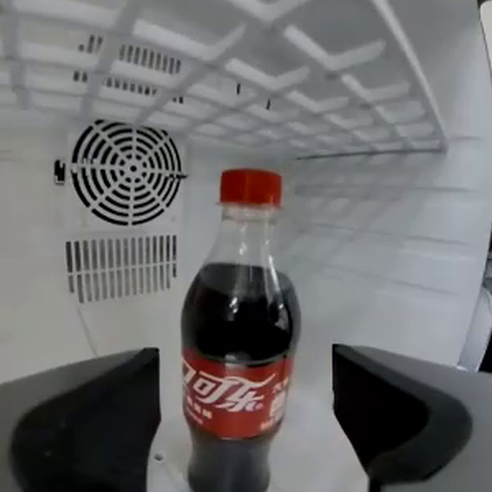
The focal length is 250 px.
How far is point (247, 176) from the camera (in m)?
0.105
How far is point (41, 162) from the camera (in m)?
0.133
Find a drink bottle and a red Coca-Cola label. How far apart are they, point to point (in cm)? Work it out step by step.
Drink bottle: pixel (236, 300), depth ≈ 10.1 cm
Red Coca-Cola label: pixel (236, 399), depth ≈ 9.7 cm
Offset in the image plane ≈ 4.6 cm
Depth offset = 10.1 - 9.7 = 0.4 cm
Distance = √(offset in the image plane² + depth offset²) = √(4.6² + 0.4²) = 4.6 cm
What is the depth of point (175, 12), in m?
0.164
